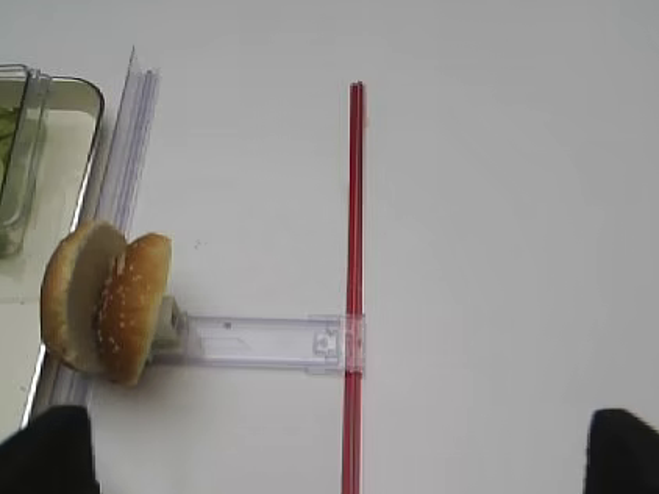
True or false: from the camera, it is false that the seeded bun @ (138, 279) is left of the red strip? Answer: false
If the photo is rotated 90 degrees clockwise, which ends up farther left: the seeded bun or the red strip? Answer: the red strip
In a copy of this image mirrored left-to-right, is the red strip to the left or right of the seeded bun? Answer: left
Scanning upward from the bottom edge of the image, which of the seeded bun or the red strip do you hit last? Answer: the seeded bun
